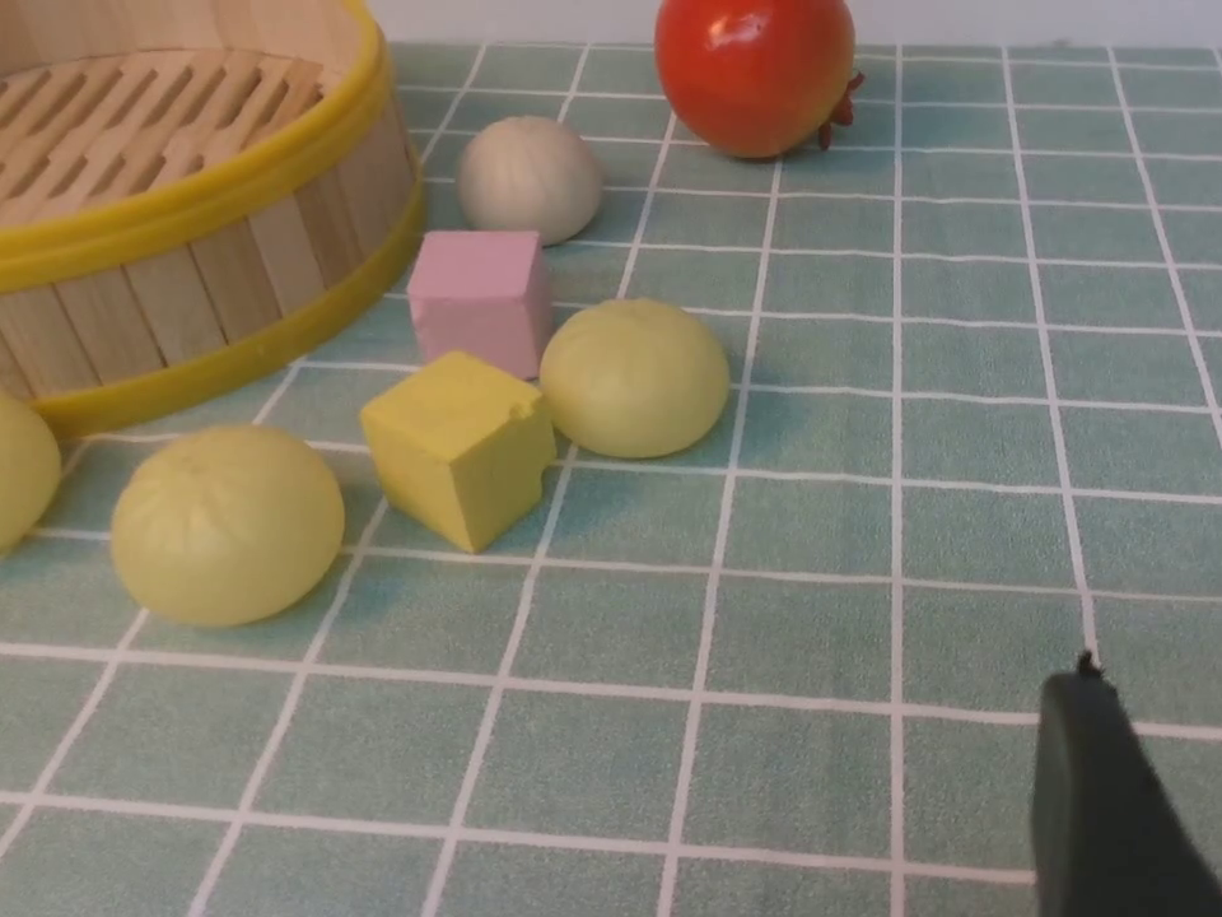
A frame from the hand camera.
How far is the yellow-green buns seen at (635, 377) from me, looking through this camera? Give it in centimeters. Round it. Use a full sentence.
The distance from the camera to the yellow-green buns seen at (635, 377) is 32 centimeters.
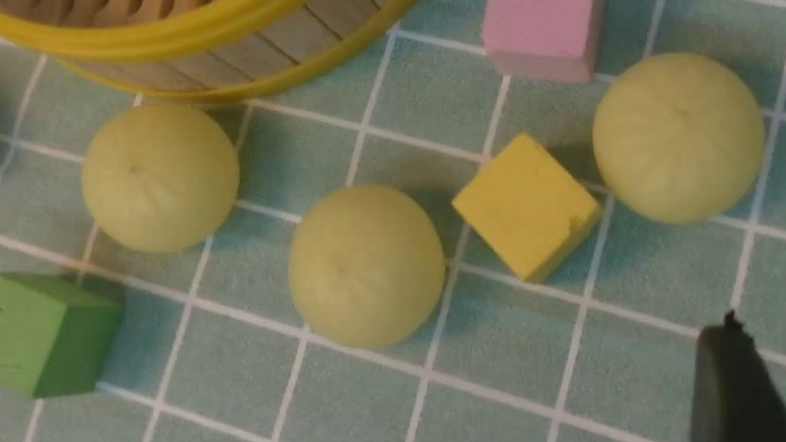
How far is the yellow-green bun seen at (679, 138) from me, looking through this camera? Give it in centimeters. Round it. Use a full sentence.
The distance from the camera to the yellow-green bun seen at (679, 138) is 26 centimeters.
